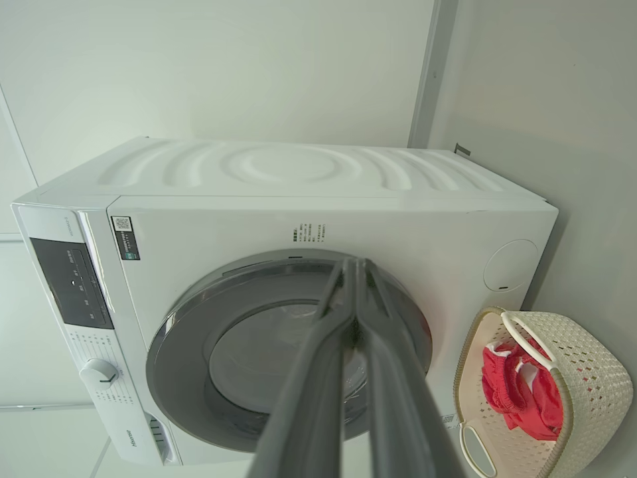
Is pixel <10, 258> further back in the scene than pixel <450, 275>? yes
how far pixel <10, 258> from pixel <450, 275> about 128.2 cm
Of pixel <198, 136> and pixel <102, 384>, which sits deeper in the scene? pixel <198, 136>
